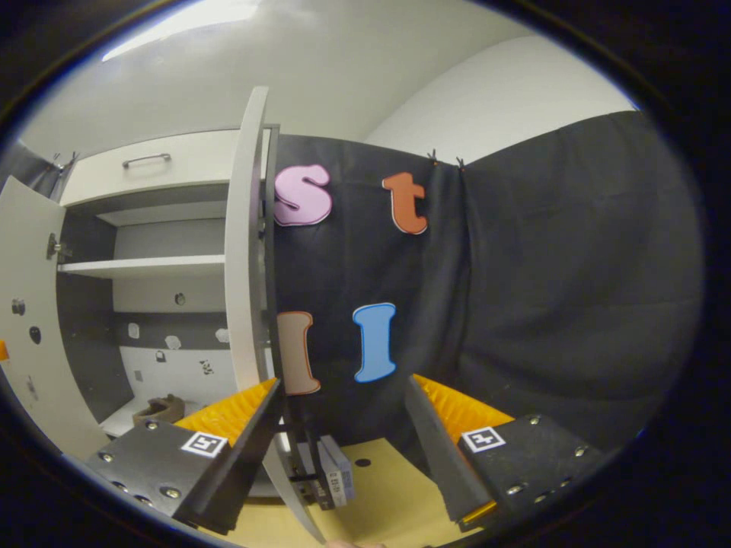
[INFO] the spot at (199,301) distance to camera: 53cm
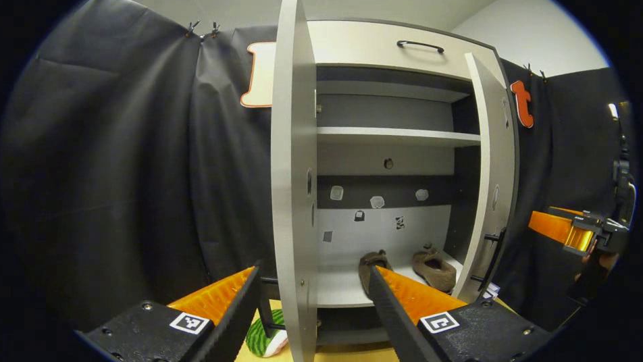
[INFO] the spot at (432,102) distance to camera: 63cm
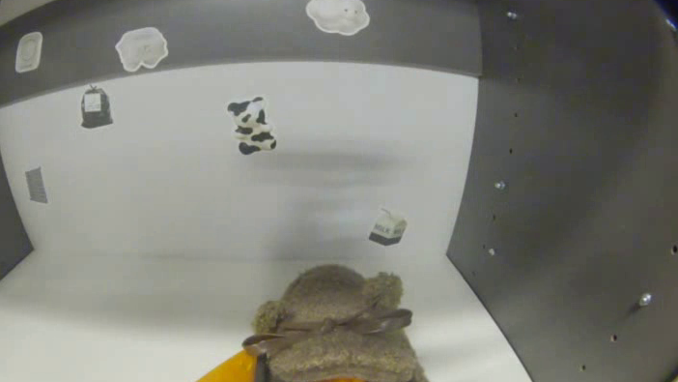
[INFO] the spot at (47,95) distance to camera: 18cm
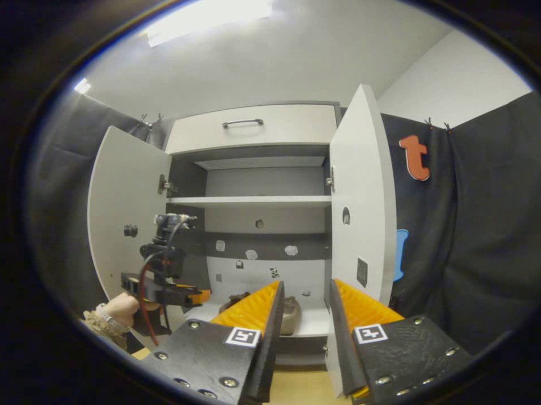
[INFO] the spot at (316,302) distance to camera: 59cm
